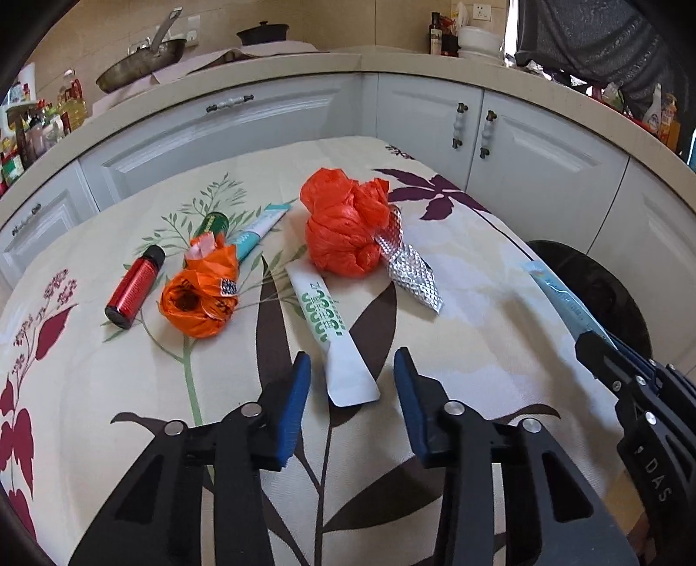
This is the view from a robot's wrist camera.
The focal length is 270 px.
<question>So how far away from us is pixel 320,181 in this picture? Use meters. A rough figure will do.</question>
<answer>0.18 m from the camera.</answer>
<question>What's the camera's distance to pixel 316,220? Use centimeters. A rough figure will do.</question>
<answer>Roughly 15 cm from the viewpoint.</answer>
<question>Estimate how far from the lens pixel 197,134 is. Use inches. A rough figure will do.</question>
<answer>Somewhere near 18 in.</answer>
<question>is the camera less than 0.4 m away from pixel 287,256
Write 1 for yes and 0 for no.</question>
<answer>1</answer>
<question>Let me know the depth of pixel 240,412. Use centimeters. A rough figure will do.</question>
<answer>7 cm or so.</answer>
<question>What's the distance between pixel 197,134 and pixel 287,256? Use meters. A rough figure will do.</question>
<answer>Somewhere around 0.55 m.</answer>
